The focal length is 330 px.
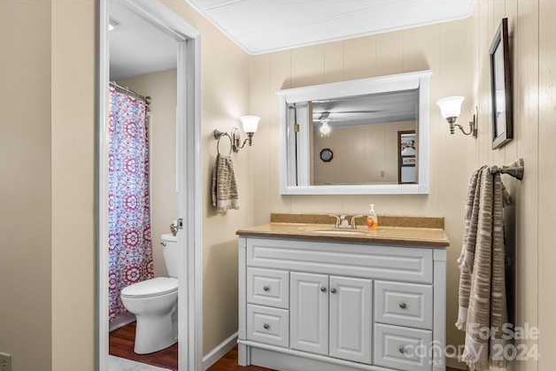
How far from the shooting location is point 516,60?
1.09 meters

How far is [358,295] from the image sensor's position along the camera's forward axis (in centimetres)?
198

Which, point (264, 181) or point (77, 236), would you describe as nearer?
point (77, 236)

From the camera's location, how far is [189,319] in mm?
2147

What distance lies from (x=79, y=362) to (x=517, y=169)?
1829 millimetres

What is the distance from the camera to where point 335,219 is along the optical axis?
8.52 ft

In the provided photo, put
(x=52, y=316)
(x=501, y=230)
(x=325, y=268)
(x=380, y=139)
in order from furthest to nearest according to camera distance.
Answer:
(x=380, y=139)
(x=325, y=268)
(x=52, y=316)
(x=501, y=230)

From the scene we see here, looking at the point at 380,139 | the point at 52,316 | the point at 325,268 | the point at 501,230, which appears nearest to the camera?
the point at 501,230

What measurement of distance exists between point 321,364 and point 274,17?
232 cm

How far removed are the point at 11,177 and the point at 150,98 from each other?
2081 mm

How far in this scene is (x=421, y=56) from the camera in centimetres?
241

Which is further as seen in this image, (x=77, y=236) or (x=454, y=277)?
(x=454, y=277)

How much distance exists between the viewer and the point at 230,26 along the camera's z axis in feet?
7.92

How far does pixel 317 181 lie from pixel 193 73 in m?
1.22

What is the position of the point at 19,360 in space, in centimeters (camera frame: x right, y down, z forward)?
(-110, 75, 141)

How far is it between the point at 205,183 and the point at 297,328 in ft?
3.68

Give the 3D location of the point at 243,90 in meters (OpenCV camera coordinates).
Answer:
(-0.29, -0.80, 2.80)

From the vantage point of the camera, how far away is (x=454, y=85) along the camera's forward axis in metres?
2.32

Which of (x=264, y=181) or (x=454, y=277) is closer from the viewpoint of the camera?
(x=454, y=277)

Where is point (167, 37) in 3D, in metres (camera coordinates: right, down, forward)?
(-0.87, -1.17, 2.63)

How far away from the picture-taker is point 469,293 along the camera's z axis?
118cm

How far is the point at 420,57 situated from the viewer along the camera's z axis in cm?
241

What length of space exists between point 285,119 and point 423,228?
4.41 feet
